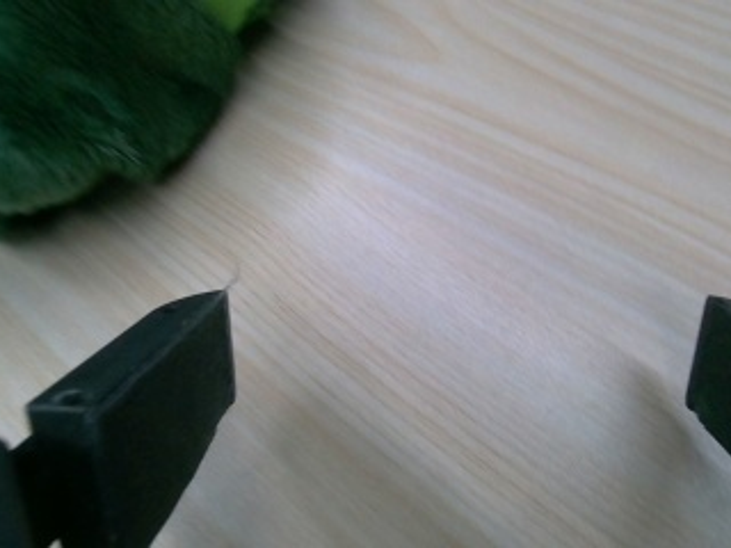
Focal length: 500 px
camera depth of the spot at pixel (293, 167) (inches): 5.6
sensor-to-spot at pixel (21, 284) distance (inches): 5.4
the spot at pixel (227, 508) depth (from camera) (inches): 4.1
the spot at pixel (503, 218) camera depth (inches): 4.9
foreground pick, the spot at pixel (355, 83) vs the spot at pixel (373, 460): spot at pixel (373, 460)
